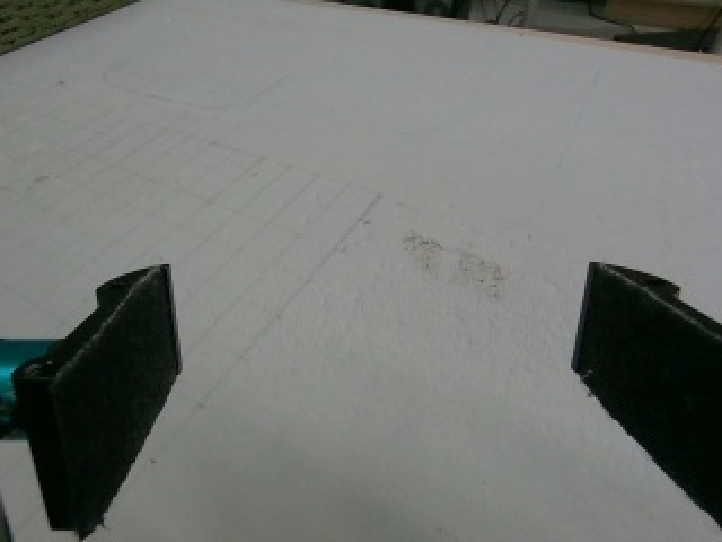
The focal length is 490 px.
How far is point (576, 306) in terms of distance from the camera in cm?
20.6

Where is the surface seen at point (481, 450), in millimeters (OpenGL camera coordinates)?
(39, -58, -161)

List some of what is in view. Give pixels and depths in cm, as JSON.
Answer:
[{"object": "white grid mat", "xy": [321, 145], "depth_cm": 29.6}]

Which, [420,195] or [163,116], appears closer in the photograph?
[420,195]

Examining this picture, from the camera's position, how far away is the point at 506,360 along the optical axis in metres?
0.187

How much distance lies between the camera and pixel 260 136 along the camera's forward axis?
0.304m

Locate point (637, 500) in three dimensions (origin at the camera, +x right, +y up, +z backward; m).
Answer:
(0.082, -0.068, -0.151)

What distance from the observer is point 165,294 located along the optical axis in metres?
0.095

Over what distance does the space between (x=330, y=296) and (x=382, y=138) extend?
0.132 metres

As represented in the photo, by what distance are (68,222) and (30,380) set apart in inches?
8.67

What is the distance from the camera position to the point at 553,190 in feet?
0.860

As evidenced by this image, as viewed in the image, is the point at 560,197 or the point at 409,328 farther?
the point at 560,197

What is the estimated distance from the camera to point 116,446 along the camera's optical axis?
73mm

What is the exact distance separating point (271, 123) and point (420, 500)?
247 millimetres

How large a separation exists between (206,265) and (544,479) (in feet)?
0.521

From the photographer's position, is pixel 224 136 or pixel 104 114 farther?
pixel 104 114

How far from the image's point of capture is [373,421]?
0.168m

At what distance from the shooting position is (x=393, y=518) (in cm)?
14.6
